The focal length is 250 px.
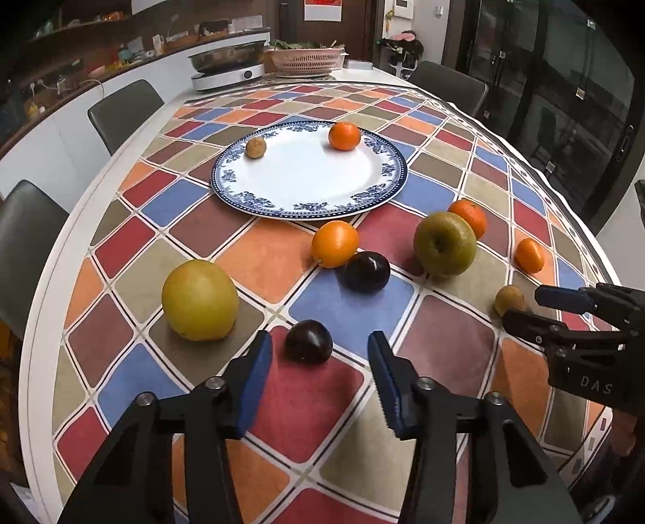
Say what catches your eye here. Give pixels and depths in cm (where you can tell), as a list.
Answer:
- orange [343,136]: 26.7 cm
- yellow pear [199,300]: 12.3 cm
- cooker [227,67]
- small brown fruit [256,147]: 26.1 cm
- pink basket [307,61]: 53.3 cm
- table [64,259]

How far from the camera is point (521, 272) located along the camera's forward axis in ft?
0.610

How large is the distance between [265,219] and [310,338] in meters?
0.126

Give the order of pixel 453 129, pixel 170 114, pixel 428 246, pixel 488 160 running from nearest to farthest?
pixel 428 246, pixel 488 160, pixel 453 129, pixel 170 114

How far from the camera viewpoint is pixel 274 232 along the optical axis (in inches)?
8.13

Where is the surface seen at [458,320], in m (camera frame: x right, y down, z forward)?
(0.102, 0.034, 0.160)

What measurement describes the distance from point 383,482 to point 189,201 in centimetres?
29.8

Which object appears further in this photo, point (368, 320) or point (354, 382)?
point (368, 320)

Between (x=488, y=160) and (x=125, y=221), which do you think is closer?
(x=125, y=221)

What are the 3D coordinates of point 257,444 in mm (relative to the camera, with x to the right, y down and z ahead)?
(-36, 98, 115)

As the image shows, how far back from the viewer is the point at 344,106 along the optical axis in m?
0.413

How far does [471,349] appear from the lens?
0.481ft

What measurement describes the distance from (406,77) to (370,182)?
7.071 feet

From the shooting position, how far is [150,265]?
0.187 meters

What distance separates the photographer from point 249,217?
218 millimetres

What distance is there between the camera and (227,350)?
14.8cm

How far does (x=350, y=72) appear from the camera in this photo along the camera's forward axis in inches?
28.24

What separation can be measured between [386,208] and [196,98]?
2.371 feet
